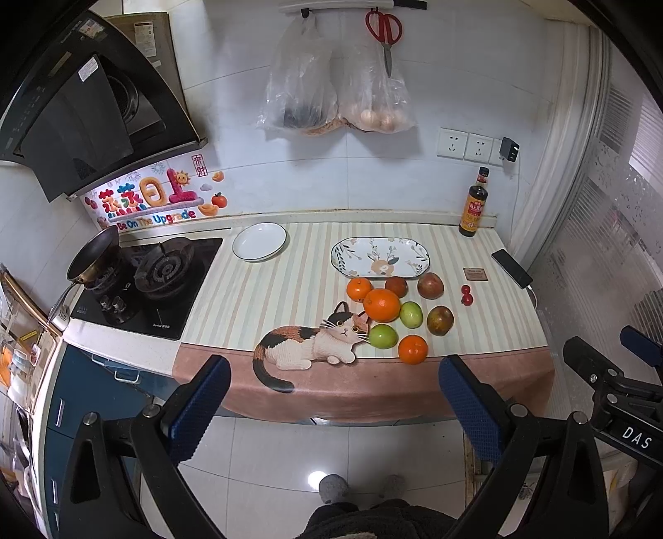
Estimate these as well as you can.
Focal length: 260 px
- nearest to cam (the round white plate at [259, 247]|the surface at [297, 466]): The round white plate at [259, 247].
- the sauce bottle at [475, 207] z-depth: 675 mm.
- distance camera to the counter at [124, 342]: 555 mm.
- measured depth of the phone at [512, 274]: 640 mm.
- depth to the small brown card at [475, 274]: 657 mm.
